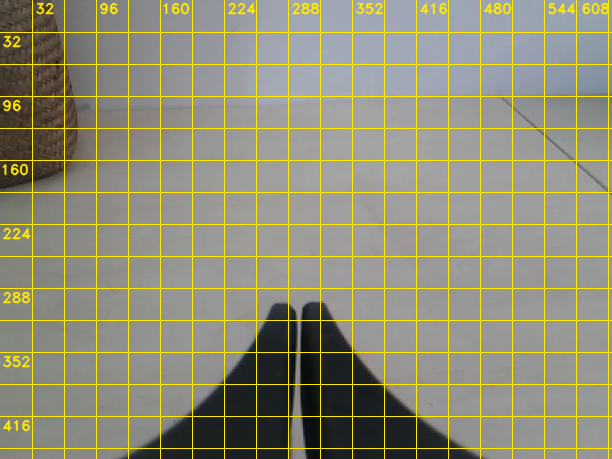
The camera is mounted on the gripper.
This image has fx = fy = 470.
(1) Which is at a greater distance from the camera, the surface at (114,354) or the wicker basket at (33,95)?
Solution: the wicker basket at (33,95)
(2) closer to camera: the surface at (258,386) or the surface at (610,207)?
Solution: the surface at (258,386)
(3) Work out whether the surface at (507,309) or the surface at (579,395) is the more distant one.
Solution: the surface at (507,309)
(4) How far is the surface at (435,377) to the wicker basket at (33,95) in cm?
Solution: 43.4cm
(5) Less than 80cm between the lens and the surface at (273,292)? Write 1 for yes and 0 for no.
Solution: 1
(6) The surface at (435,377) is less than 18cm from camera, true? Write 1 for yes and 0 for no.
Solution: 0
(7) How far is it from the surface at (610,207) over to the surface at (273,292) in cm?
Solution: 34.3cm
